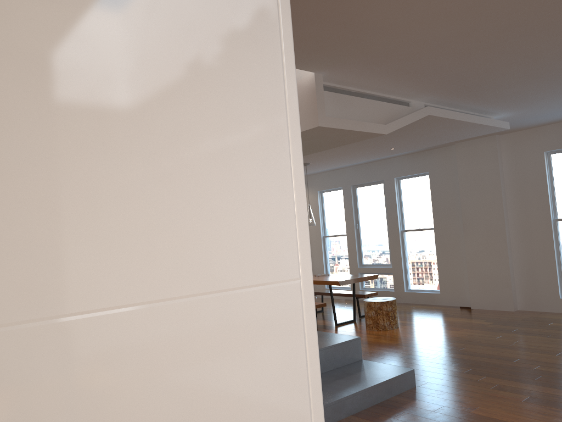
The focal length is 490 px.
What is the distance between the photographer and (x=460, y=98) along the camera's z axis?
16.9ft

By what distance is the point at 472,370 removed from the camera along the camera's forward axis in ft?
15.1

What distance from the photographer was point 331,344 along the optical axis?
178 inches

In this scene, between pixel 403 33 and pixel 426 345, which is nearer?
pixel 403 33

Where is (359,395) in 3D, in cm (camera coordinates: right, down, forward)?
(62, 144, 381)

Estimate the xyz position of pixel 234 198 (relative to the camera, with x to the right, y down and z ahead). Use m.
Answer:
(-0.08, -0.02, 0.80)

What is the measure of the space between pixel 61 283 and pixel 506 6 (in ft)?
10.5

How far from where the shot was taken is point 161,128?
724 millimetres

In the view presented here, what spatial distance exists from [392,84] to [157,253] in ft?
13.5

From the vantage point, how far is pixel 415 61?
3.88m

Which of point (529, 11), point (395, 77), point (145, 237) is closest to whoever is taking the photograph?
point (145, 237)

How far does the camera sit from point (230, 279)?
777 millimetres

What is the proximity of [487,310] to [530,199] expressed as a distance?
6.03ft

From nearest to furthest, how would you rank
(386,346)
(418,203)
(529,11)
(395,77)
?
(529,11)
(395,77)
(386,346)
(418,203)

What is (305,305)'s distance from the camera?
875 mm

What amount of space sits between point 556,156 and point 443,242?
7.30ft

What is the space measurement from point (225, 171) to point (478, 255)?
773cm

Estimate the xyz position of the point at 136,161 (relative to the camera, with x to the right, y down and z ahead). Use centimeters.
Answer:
(-21, -7, 69)

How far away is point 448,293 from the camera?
834 cm

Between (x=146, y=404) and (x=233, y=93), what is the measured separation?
50 cm

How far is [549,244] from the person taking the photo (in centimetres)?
707

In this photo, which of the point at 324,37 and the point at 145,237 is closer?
the point at 145,237
